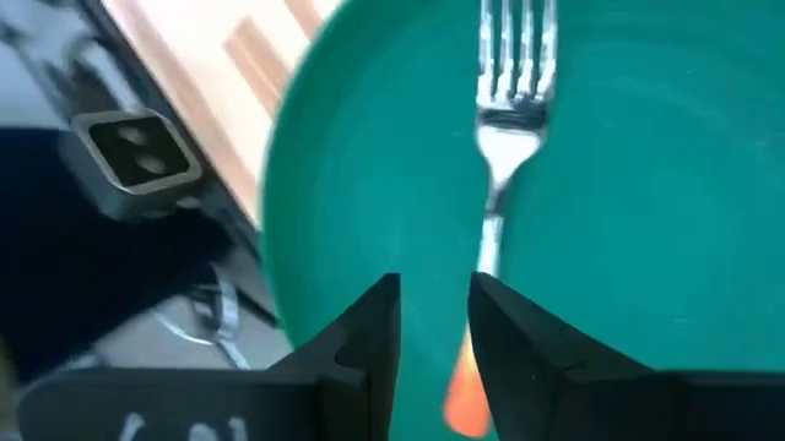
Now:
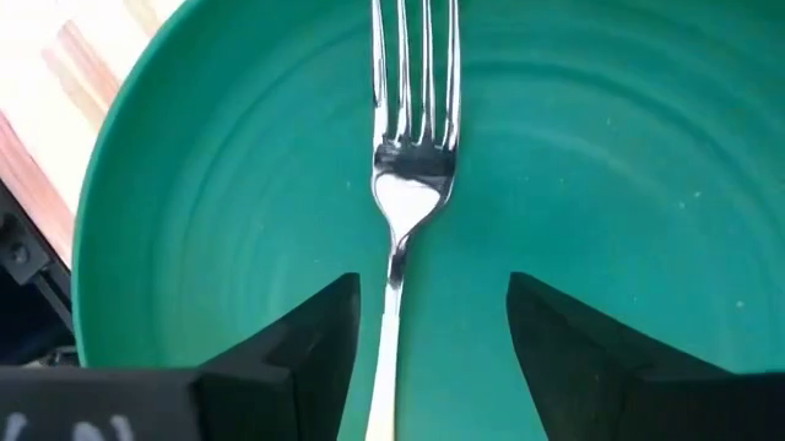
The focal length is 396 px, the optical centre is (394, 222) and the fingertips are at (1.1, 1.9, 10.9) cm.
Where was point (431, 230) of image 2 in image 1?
[529, 169]
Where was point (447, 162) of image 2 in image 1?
[544, 112]
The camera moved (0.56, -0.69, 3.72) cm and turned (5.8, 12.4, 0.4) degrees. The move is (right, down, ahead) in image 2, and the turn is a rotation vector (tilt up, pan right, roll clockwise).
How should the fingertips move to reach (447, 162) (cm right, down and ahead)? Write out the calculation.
In image 1: (544, 112)
Lens distortion: small
Without the rotation = (544, 112) rotated by (-5.8, -12.4, -0.4) degrees = (449, 158)
Disparity in y = 158 - 162 = -4 px, too small to triangulate
Depth by eye ≈ 12.1 cm
Right of the camera = (x - centre x) · depth / focal length = (447 - 394) · 12.1 / 396 = 1.6 cm
Down from the camera = (y - centre y) · depth / focal length = (162 - 222) · 12.1 / 396 = -1.8 cm
Offset = (right, down, depth) - fingertips = (1.6, -1.8, 12.1) - (1.1, 1.9, 10.9) = (0.5, -3.7, 1.2) cm
Would the fingertips close on that exact spot? no
